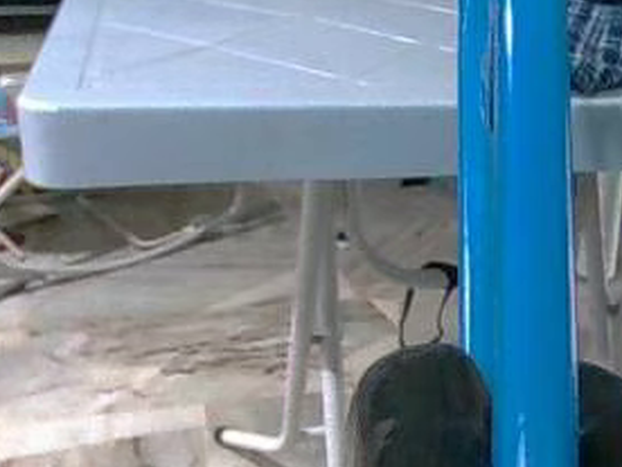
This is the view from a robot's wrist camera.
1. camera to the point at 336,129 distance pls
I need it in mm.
about 504mm
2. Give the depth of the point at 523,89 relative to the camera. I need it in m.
about 0.09m
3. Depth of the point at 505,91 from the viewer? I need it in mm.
about 89mm
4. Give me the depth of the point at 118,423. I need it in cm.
about 146cm
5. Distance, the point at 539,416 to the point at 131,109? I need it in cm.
about 44cm
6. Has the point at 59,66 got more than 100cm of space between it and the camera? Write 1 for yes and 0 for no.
0
